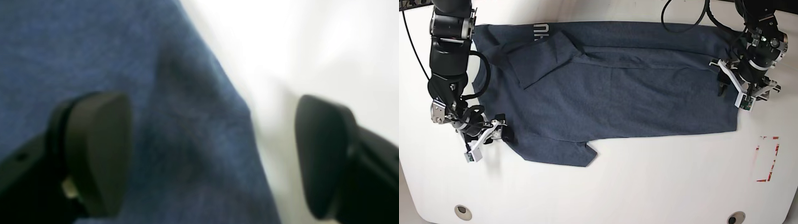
> Please identify which of the spot at <376, 203> and the spot at <39, 112> is nearest the camera. Format: JSON
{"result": "spot at <376, 203>"}
> Between the spot at <39, 112> and the spot at <376, 203>, how far is it (cm)? Format: JSON
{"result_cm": 13.4}
> Need depth of the spot at <378, 21> from the camera. Give it in cm. Format: JSON
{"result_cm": 15.0}
